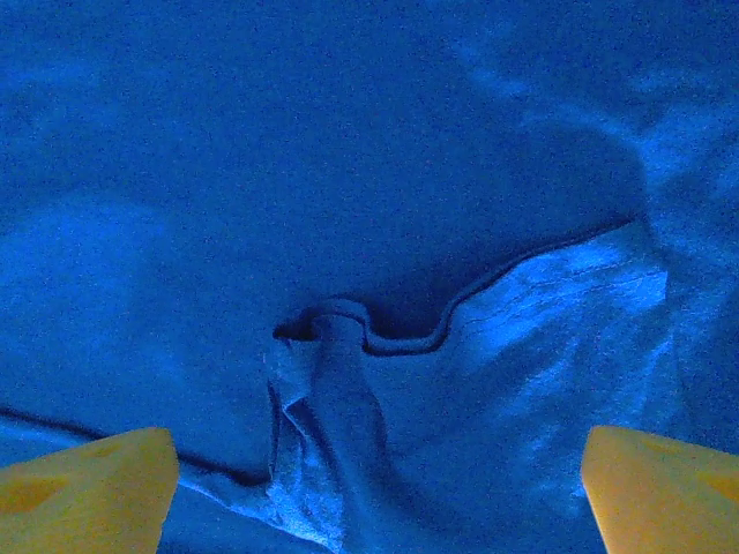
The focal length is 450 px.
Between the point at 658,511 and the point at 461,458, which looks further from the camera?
the point at 461,458

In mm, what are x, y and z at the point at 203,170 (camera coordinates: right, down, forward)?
(-67, -45, 180)

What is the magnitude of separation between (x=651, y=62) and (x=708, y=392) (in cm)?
11.3

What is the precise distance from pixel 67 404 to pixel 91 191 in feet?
0.358

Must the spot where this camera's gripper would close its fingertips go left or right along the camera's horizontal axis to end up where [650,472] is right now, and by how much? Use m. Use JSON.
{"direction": "right", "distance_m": 0.043}

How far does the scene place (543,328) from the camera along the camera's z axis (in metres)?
0.163

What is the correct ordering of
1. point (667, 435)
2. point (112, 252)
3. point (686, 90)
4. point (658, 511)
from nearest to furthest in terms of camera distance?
point (658, 511), point (686, 90), point (667, 435), point (112, 252)

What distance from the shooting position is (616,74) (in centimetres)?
14.2

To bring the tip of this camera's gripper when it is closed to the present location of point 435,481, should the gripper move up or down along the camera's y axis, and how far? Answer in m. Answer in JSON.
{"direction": "down", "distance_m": 0.048}

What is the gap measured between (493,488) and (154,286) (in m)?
0.166

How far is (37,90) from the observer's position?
0.189 m

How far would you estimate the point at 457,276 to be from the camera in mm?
166

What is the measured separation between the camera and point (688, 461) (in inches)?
2.85

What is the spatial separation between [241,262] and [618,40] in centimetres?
15.4

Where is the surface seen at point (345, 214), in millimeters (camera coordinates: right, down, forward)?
(-10, -26, 171)

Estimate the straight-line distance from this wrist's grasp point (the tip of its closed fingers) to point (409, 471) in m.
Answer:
0.104

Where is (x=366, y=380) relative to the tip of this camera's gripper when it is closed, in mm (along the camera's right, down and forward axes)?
(-3, 2, 74)

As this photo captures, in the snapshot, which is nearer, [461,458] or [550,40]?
[550,40]

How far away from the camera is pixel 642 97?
0.142 m

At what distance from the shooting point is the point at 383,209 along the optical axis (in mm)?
167

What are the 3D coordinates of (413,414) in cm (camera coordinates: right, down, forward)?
(1.7, 5.2, 17.5)

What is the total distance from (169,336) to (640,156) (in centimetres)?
19.7

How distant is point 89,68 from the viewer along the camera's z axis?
0.182 m

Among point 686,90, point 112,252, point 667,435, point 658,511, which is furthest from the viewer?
point 112,252

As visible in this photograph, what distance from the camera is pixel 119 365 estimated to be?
21.0 cm

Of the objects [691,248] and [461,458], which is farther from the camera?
[461,458]

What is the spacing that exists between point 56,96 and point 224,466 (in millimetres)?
177
